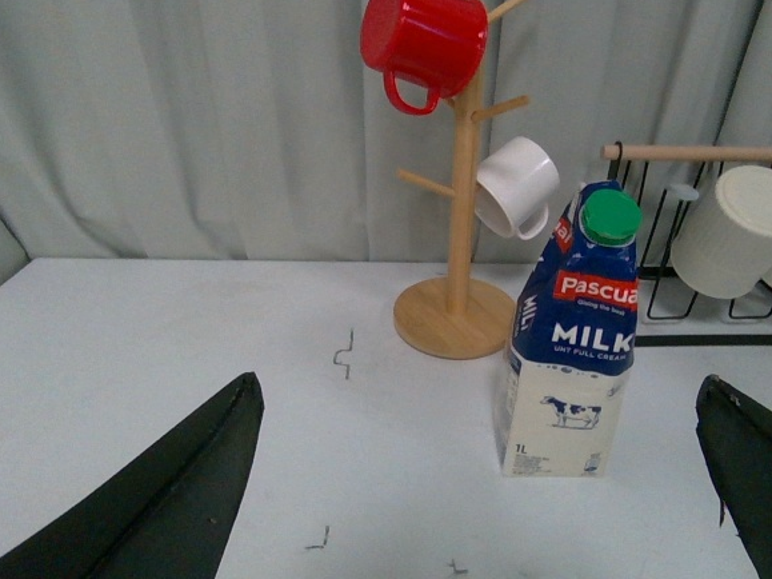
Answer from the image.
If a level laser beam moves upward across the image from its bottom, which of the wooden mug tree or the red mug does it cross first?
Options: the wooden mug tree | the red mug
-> the wooden mug tree
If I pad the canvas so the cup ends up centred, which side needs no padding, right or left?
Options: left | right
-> left
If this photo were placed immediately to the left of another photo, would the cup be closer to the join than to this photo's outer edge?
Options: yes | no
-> yes
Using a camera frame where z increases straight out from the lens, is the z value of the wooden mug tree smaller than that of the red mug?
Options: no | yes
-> no
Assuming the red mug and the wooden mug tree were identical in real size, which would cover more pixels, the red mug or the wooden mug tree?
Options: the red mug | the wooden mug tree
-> the red mug
